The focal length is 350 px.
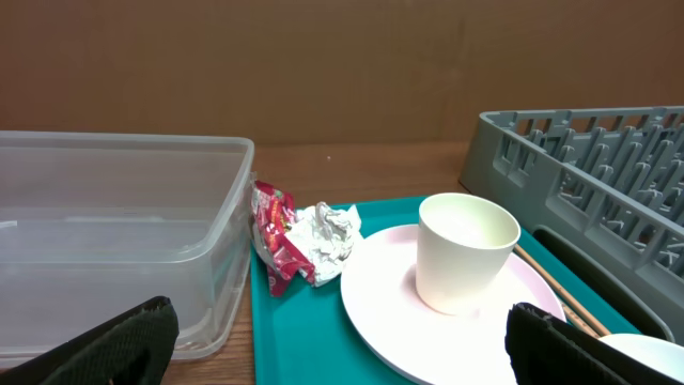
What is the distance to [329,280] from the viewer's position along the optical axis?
32.8cm

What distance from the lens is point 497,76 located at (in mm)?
623

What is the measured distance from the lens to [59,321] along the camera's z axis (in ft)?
0.750

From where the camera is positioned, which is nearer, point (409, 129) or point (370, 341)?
point (370, 341)

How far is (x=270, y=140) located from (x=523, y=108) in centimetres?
48.2

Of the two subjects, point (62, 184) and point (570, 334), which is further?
point (62, 184)

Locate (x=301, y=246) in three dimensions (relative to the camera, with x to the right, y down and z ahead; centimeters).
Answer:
(-3.9, 5.1, 33.2)

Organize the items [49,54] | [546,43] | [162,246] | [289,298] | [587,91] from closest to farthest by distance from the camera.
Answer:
[289,298], [162,246], [49,54], [546,43], [587,91]

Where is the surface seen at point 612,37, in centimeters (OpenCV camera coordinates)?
(49.1, -28.3, 62.5)

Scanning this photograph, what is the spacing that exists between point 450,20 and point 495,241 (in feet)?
1.398

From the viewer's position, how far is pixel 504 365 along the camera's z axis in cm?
25.9

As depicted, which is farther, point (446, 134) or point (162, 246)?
point (446, 134)

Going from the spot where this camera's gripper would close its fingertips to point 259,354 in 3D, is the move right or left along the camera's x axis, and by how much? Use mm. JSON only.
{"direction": "left", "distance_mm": 59}

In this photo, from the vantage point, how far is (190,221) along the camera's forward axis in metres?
0.398

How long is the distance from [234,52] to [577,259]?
52.2 cm

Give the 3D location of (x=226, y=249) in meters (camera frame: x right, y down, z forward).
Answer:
(-0.084, 0.041, 0.251)

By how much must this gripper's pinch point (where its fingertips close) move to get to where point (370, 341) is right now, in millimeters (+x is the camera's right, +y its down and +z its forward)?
(22, 77, 165)

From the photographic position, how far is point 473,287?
0.881 feet

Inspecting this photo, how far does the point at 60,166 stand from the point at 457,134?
1.993ft

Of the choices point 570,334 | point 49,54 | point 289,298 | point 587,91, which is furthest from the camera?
point 587,91

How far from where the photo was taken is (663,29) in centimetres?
63.4

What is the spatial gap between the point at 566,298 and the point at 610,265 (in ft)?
0.155

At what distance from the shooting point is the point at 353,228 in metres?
0.381

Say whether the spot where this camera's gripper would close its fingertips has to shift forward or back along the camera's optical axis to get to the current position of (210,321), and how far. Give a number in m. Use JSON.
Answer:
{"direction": "forward", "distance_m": 0.161}

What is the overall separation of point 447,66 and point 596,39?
0.939 ft

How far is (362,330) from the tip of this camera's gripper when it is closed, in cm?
18.7

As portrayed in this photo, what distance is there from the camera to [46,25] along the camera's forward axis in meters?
0.475
